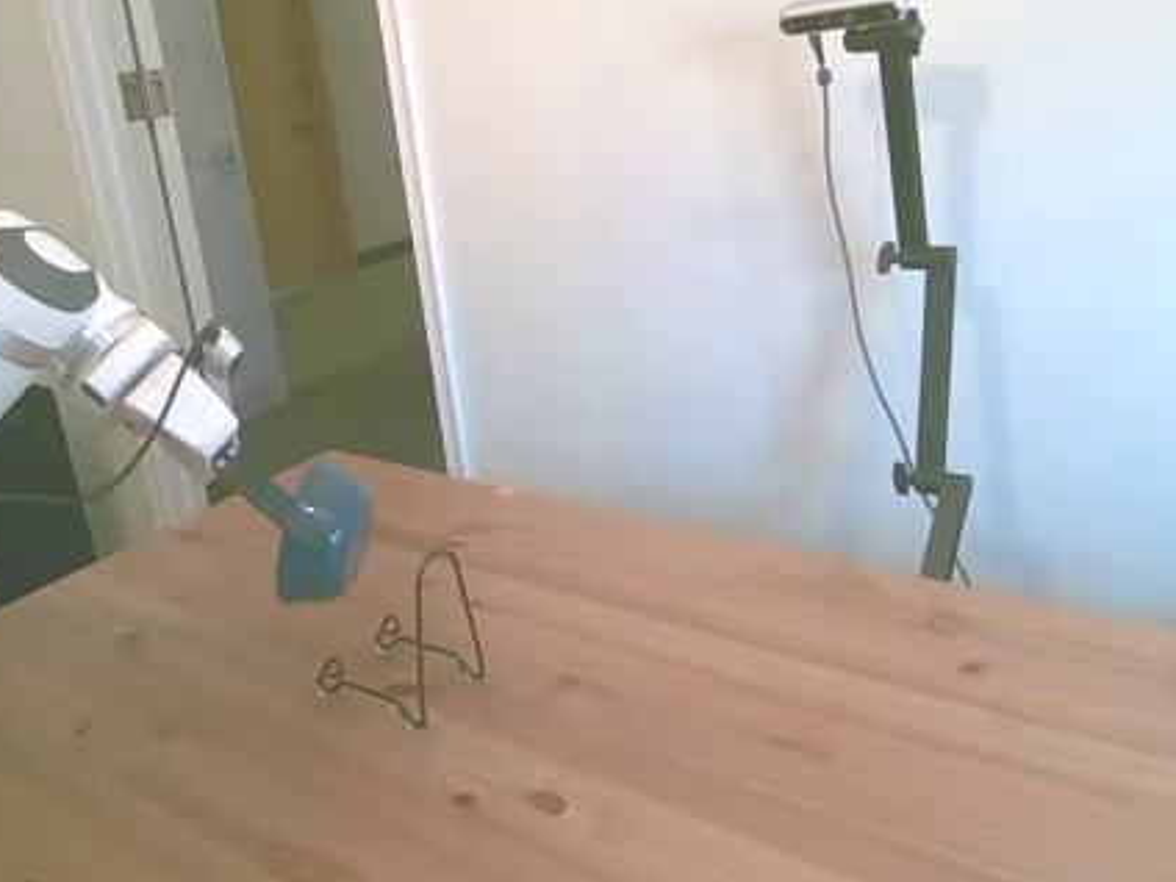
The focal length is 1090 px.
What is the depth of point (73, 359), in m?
0.818
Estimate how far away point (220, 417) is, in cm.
76.6
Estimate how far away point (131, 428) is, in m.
0.835
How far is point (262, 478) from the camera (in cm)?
84.4
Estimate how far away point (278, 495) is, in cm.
84.8
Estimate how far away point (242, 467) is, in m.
0.840
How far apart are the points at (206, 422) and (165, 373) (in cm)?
4.7
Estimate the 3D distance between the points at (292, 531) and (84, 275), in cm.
24.9
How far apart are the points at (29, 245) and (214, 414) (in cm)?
17.0
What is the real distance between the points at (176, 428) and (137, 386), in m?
0.042
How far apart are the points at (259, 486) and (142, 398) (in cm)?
12.7
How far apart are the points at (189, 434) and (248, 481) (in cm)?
9.6
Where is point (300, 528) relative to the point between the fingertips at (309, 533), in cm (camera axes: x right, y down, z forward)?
-0.5, -0.6, -0.9
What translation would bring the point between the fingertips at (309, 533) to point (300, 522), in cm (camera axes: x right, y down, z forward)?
-0.5, -1.0, -0.8
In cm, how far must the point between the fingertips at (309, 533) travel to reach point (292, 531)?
1.6
